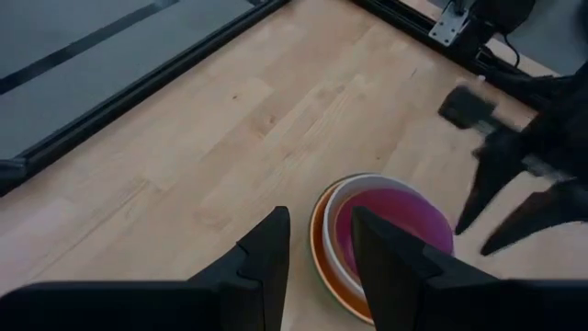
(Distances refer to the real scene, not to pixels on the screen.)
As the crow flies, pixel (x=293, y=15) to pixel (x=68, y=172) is 48 cm.
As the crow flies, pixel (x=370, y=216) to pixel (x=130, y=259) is 31 cm.
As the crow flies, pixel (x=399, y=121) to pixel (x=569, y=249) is 33 cm.
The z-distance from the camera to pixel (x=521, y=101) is 63 cm.
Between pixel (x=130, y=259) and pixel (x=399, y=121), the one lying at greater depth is pixel (x=399, y=121).
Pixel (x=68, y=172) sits 35 cm from the camera.
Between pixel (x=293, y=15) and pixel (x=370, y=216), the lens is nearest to pixel (x=370, y=216).
